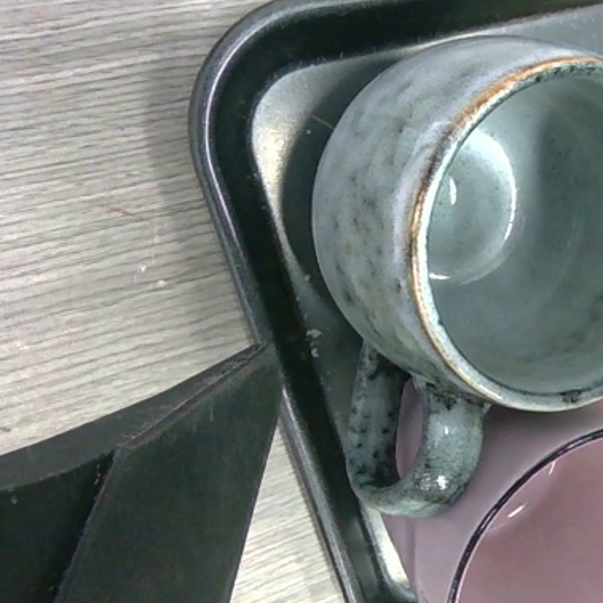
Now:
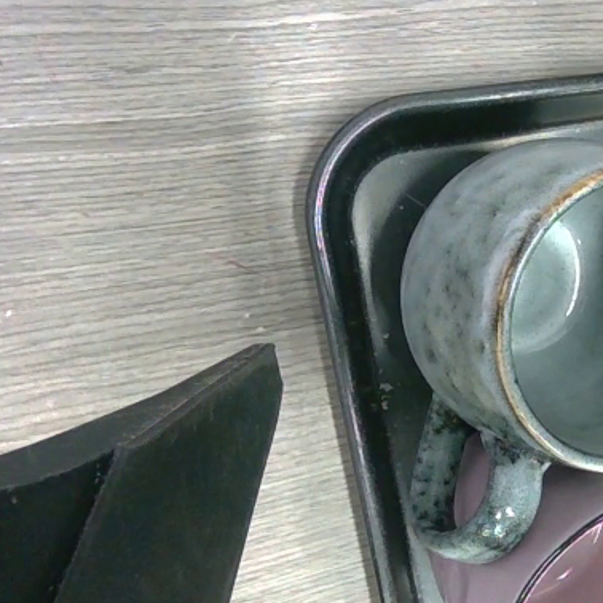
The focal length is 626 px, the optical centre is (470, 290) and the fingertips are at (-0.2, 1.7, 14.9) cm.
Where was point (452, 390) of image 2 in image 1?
[375, 335]
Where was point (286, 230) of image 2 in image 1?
[175, 167]
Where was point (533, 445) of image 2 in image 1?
[468, 390]
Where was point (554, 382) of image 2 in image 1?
[496, 311]
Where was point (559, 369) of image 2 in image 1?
[500, 297]
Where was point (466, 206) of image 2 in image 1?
[371, 123]
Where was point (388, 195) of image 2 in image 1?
[292, 118]
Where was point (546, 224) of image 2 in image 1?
[459, 136]
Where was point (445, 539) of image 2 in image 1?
[383, 497]
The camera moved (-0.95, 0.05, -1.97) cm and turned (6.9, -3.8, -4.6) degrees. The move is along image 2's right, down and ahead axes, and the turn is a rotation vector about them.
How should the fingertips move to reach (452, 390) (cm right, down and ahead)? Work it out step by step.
Same point in image 1: (375, 335)
Lens distortion: small
Corrected for the turn = (375, 335) rotated by (-6.9, 3.8, 4.6) degrees = (410, 405)
Shift in x = 410 − 452 = -42 px
Pixels from centre = 410 − 470 = -60 px
Depth = (focal length × move right − pixels from centre × move ahead) ÷ shift = (626 × (-0.95) − (-60) × (-1.97)) ÷ (-42) = (-594.7 − 118.2) ÷ (-42) = -712.9 ÷ (-42) = 17.0 cm
Right of the camera = (x − centre x) × depth ÷ focal length = (452 − 470) × 17.0 ÷ 626 = -0.5 cm
Down from the camera = (y − centre y) × depth ÷ focal length = (390 − 290) × 17.0 ÷ 626 = 2.7 cm
From the fingertips = (right, down, depth) − fingertips = (-0.5, 2.7, 17.0) − (-0.2, 1.7, 14.9) = (-0.3, 1.0, 2.1) cm
Between the fingers? no
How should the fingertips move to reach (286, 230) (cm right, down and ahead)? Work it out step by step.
Same point in image 1: (175, 167)
Lens distortion: small
Corrected for the turn = (175, 167) rotated by (-6.9, 3.8, 4.6) degrees = (236, 226)
Shift in x = 236 − 286 = -50 px
Pixels from centre = 236 − 470 = -234 px
Depth = (focal length × move right − pixels from centre × move ahead) ÷ shift = (626 × (-0.95) − (-234) × (-1.97)) ÷ (-50) = (-594.7 − 460.98) ÷ (-50) = -1055.68 ÷ (-50) = 21.1 cm
Right of the camera = (x − centre x) × depth ÷ focal length = (286 − 470) × 21.1 ÷ 626 = -6.2 cm
Down from the camera = (y − centre y) × depth ÷ focal length = (230 − 290) × 21.1 ÷ 626 = -2.0 cm
From the fingertips = (right, down, depth) − fingertips = (-6.2, -2.0, 21.1) − (-0.2, 1.7, 14.9) = (-6.0, -3.7, 6.2) cm
Between the fingers? no
